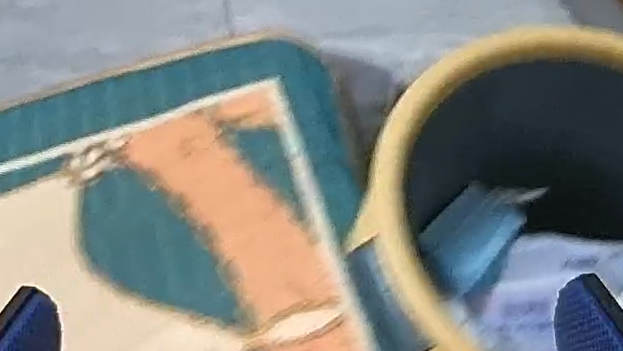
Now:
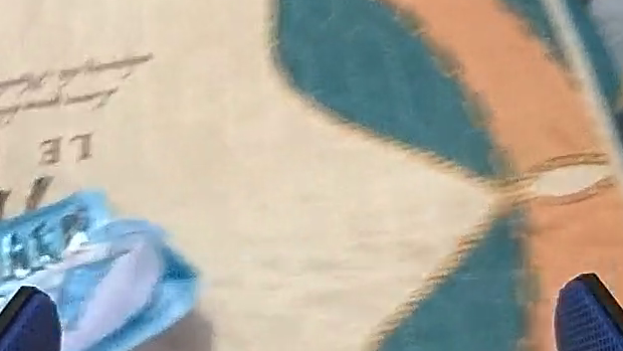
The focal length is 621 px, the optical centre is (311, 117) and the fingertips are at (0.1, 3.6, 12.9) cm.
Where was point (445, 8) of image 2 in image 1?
[208, 189]
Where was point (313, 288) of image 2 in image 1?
out of view
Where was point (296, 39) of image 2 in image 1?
[94, 229]
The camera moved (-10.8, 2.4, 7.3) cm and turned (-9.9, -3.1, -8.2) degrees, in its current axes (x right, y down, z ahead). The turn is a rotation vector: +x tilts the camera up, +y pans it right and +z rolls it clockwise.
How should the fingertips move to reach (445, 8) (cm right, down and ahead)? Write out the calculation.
Match in image 1: (208, 189)
Lens distortion: small
Without the rotation = (208, 189) rotated by (9.9, 3.1, 8.2) degrees = (241, 69)
Parallax in x = 241 − 445 = -204 px
Pixels from centre = 241 − 311 = -70 px
Depth = (focal length × move right − pixels from centre × move ahead) / parallax = (621 × (-10.8) − (-70) × 7.3) / (-204) = (-6706.8 − (-511)) / (-204) = -6195.8 / (-204) = 30.4 cm
Right of the camera ≈ 6.8 cm
Down from the camera ≈ -5.5 cm
Offset = (right, down, depth) − fingertips = (6.8, -5.5, 30.4) − (0.1, 3.6, 12.9) = (6.7, -9.1, 17.5) cm
Between the fingers? no
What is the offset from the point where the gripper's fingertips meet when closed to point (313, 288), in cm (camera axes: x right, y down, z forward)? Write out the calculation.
Match in image 1: out of view, so can't triangulate
Estimated depth ≈ 23.3 cm
Right of the camera ≈ 0.1 cm
Down from the camera ≈ 6.6 cm
Offset = (right, down, depth) − fingertips = (0.1, 6.6, 23.3) − (0.1, 3.6, 12.9) = (0.0, 3.0, 10.4) cm
Between the fingers? no
